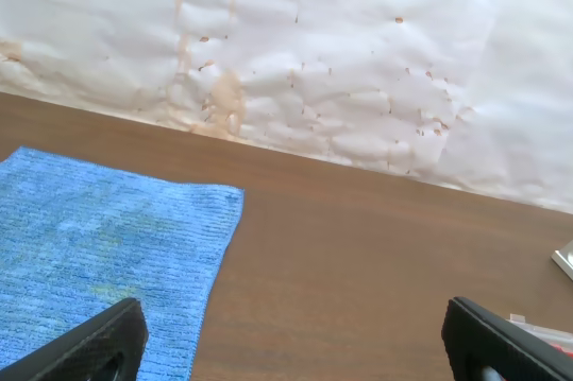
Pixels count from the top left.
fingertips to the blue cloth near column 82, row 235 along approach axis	200 millimeters
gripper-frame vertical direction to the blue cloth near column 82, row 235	down
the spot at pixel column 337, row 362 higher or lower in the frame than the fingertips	lower
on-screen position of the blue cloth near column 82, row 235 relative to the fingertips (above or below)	above
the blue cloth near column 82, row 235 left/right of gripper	left
